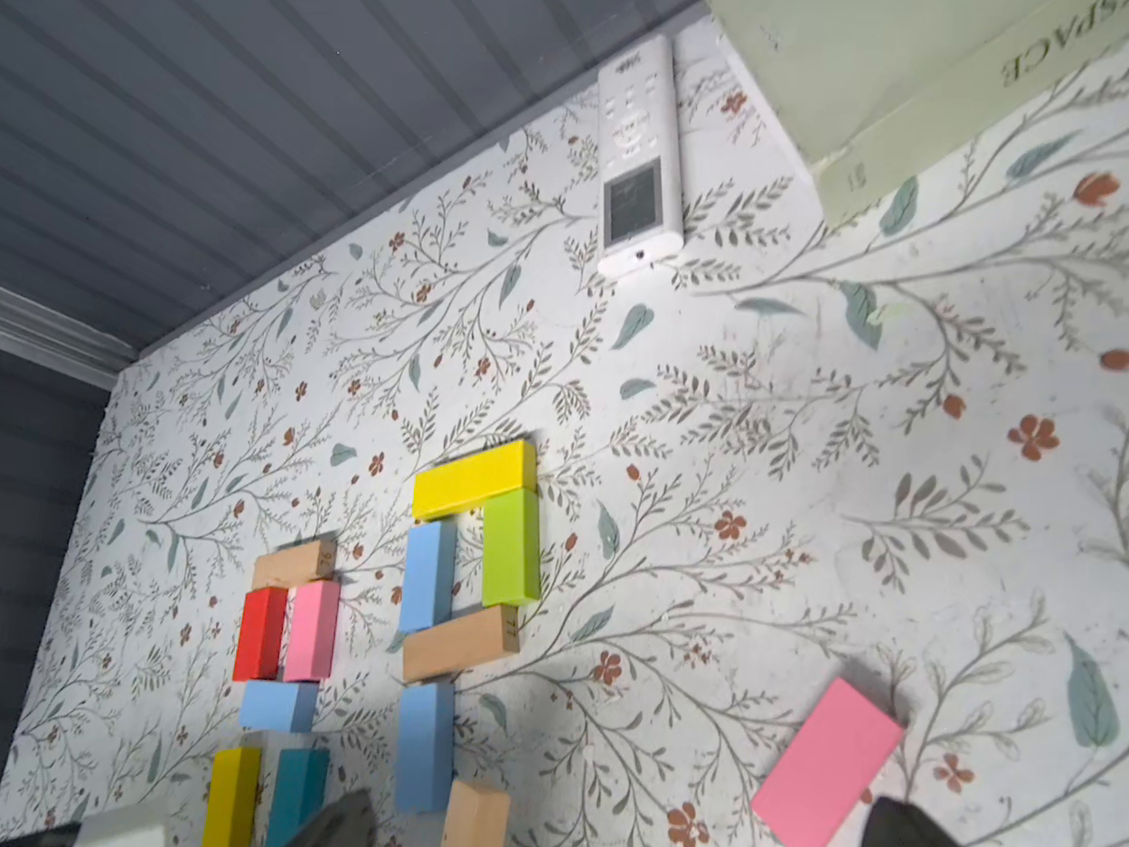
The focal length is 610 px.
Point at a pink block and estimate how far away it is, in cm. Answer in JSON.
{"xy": [848, 738], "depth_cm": 23.2}
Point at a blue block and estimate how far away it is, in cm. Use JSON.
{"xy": [427, 704], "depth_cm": 33.9}
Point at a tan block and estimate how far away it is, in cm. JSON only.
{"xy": [463, 644], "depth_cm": 33.9}
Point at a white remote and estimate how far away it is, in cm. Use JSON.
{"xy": [637, 82], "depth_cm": 39.5}
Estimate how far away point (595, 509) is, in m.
0.34
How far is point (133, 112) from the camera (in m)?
0.51
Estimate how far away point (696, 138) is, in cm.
37.9
